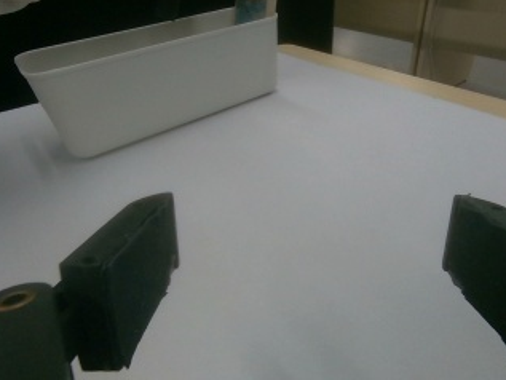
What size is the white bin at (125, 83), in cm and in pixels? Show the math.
Physical span ~ 25.7 cm
Edges: (43, 107), (275, 57)
Span in pixels = sqrt((275 - 43)**2 + (107 - 57)**2) = 237 px
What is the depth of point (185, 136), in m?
0.387
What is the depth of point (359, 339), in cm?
19.1
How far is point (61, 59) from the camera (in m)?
0.387
